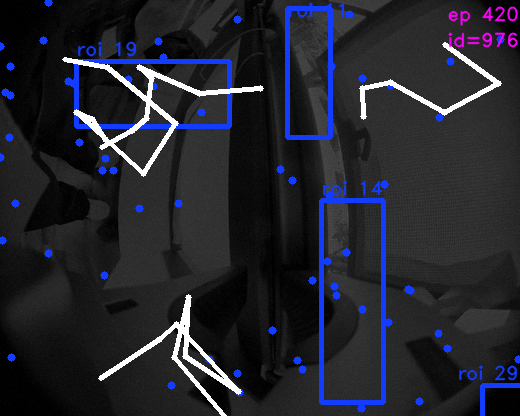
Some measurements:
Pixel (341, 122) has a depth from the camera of 30.0 cm.
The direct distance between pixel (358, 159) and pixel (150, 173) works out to 99.2 cm.
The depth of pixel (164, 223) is 70.1 cm.
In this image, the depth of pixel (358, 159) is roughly 29.3 cm.
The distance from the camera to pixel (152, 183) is 65.4 cm.
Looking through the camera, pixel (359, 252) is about 29.5 cm away.
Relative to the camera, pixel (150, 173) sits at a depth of 64.0 cm.
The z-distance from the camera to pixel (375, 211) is 27.4 cm.
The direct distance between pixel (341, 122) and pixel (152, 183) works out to 95.4 cm.
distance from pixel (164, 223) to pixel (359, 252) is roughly 93.6 cm
